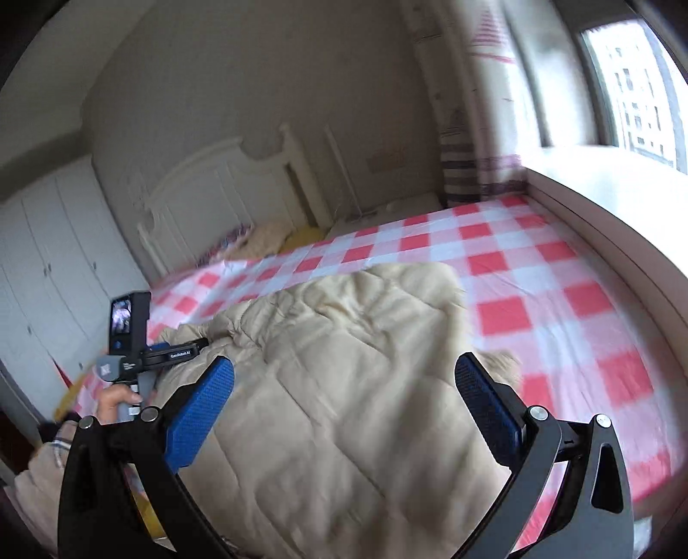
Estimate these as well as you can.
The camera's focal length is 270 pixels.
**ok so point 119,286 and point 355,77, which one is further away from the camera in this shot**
point 119,286

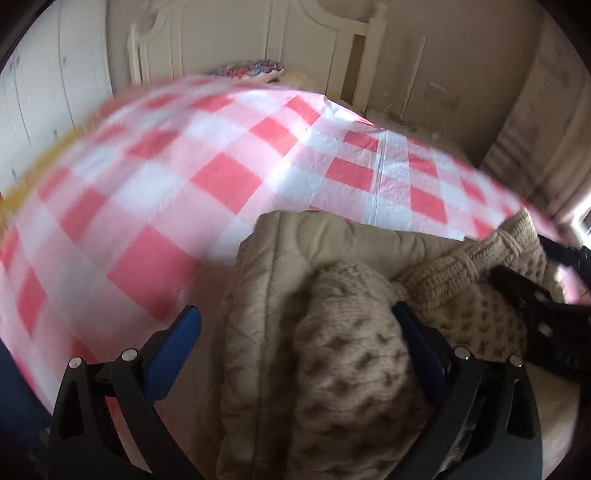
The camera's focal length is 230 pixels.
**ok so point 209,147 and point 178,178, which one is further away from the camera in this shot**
point 209,147

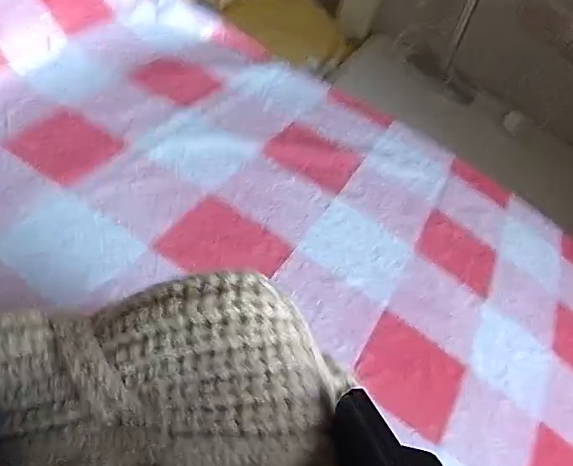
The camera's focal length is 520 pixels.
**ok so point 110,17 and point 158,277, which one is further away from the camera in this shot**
point 110,17

